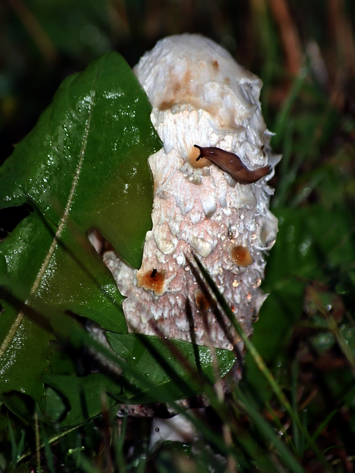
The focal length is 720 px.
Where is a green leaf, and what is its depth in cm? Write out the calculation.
Location: (167, 366)
Opposite edges: (116, 352), (228, 370)
Apparent span = √((228 - 116)² + (370 - 352)²) = 113 px
True span ≈ 3.2 cm
Depth = focal length × true span / apparent span = 720 × 3.2 / 113 = 20.4 cm
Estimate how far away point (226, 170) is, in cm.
19.7
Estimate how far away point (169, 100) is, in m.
0.20
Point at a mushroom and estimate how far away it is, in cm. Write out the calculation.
Location: (200, 194)
Opposite edges: (193, 341), (207, 41)
Apparent span = √((207 - 193)² + (341 - 41)²) = 300 px
True span ≈ 8.5 cm
Depth = focal length × true span / apparent span = 720 × 8.5 / 300 = 20.4 cm
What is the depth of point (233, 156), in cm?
19.6
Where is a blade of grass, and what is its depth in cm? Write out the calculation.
Location: (260, 362)
Opposite edges: (194, 255), (327, 468)
Apparent span = √((327 - 194)² + (468 - 255)²) = 251 px
True span ≈ 6.9 cm
Depth = focal length × true span / apparent span = 720 × 6.9 / 251 = 19.8 cm
